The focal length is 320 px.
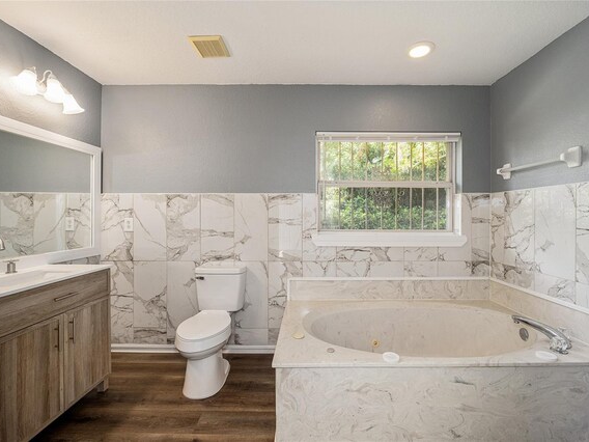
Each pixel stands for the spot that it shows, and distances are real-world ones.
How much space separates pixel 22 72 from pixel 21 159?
1.72ft

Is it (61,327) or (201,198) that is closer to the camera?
(61,327)

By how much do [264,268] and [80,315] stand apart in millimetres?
1245

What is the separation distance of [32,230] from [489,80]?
136 inches

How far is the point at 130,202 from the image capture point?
8.88ft

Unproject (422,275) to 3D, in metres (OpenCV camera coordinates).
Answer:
(1.04, 0.44, 2.54)

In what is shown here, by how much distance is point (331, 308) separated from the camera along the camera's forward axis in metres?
2.34

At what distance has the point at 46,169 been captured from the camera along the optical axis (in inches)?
90.5

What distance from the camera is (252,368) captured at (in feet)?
7.95

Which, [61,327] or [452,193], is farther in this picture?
[452,193]

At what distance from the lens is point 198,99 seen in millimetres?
2661

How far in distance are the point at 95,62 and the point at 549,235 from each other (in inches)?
129

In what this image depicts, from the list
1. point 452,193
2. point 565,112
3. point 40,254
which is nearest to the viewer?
point 565,112

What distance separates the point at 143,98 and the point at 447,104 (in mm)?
2486

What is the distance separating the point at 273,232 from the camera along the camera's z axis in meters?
2.63

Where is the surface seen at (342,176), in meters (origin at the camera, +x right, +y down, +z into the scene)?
(0.41, -0.37, 2.70)

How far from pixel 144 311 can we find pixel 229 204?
1137mm

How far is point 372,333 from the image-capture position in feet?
7.58

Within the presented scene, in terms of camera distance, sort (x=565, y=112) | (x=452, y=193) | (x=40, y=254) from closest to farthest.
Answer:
1. (x=565, y=112)
2. (x=40, y=254)
3. (x=452, y=193)

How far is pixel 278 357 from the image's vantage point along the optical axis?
1.60m

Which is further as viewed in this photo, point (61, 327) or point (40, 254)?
point (40, 254)

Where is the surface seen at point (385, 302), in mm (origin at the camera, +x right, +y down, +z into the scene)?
(708, 633, 2460)

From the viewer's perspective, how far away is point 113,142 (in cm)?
272
